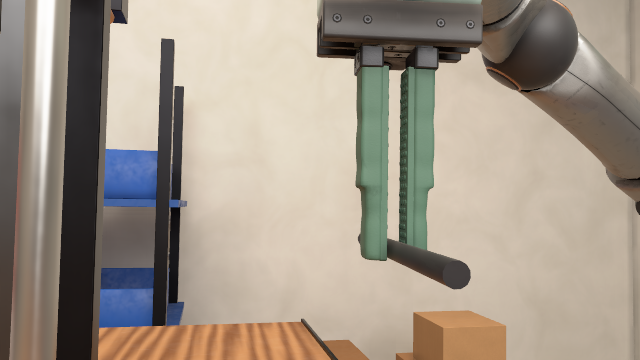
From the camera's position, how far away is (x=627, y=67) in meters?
3.784

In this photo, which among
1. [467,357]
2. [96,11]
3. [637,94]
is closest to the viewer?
[637,94]

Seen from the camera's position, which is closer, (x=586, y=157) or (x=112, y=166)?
(x=112, y=166)

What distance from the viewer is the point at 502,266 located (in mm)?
3507

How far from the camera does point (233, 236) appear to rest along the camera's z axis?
10.318 ft

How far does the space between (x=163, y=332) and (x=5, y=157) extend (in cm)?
101.5

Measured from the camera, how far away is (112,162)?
6.932ft

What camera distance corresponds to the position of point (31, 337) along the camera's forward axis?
17.04 inches

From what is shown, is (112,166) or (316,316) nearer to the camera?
(112,166)

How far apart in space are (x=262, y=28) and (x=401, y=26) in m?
3.125

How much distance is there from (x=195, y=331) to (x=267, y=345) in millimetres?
267

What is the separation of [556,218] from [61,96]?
367.2 centimetres

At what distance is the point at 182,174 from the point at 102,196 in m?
2.566

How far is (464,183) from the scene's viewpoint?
3.476m

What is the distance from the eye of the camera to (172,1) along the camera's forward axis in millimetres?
3131

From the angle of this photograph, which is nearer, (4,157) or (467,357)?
(4,157)

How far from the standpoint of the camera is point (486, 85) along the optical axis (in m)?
3.542

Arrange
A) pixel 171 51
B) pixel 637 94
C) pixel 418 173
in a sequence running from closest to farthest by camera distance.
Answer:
1. pixel 418 173
2. pixel 637 94
3. pixel 171 51

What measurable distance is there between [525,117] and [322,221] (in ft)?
5.203

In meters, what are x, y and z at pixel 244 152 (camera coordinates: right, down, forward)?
(-0.458, -0.167, 3.181)

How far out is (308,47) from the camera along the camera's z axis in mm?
3294

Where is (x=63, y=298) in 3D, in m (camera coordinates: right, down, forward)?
(-0.272, 0.126, 0.556)

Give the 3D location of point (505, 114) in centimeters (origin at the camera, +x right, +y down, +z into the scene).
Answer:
(125.9, -44.5, 356.2)
